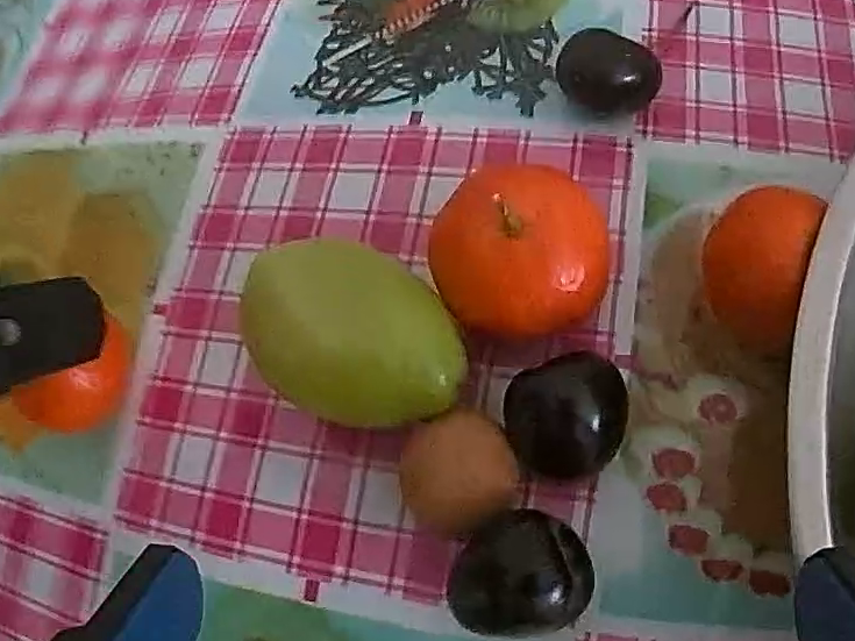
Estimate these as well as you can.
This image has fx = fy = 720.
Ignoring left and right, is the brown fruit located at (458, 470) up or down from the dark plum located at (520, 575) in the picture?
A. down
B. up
B. up
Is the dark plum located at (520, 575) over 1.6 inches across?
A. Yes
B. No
B. No
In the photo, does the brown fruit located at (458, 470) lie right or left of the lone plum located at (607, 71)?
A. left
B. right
A. left
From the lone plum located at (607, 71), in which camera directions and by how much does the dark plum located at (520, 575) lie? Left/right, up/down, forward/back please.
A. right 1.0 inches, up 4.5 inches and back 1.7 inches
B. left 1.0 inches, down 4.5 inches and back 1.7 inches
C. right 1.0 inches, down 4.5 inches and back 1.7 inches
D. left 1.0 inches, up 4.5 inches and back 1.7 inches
B. left 1.0 inches, down 4.5 inches and back 1.7 inches
